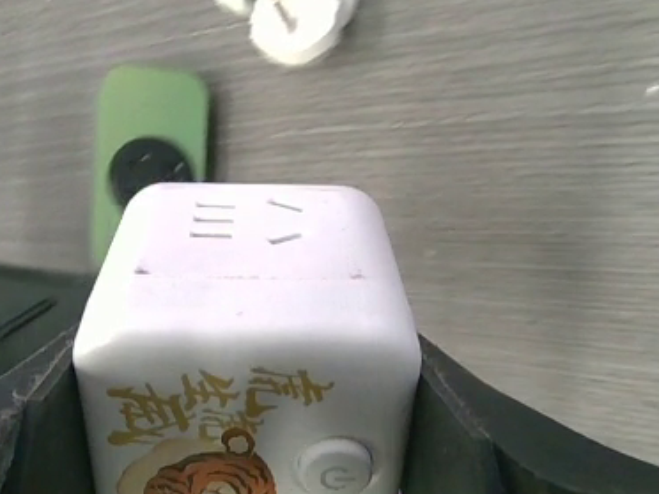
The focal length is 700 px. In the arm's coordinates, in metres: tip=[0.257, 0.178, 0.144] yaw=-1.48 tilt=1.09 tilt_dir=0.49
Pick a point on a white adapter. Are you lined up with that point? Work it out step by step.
White adapter: pixel (250, 355)
Going straight down, the gripper lands at: (467, 334)
Gap right in the image ≈ 0.025 m (measured parallel to the ground, though from here the point appears left of the landing spot)
Gap up in the image ≈ 0.001 m
Image right, in the arm's axes = (cos(yaw), sin(yaw)) = (cos(-1.48), sin(-1.48)) = (0.091, -0.996)
Image up, in the arm's axes = (-sin(yaw), cos(yaw)) = (0.996, 0.091)
Move = gap right * image right + gap up * image up = 0.025 * (0.091, -0.996) + 0.001 * (0.996, 0.091) = (0.003, -0.025) m
New position = tip + move = (0.257, 0.178) + (0.003, -0.025) = (0.260, 0.153) m
Length of the move = sqrt(0.003^2 + (-0.025)^2) = 0.025 m
Lined up (within 0.02 m)? 0.025 >= 0.02, so no
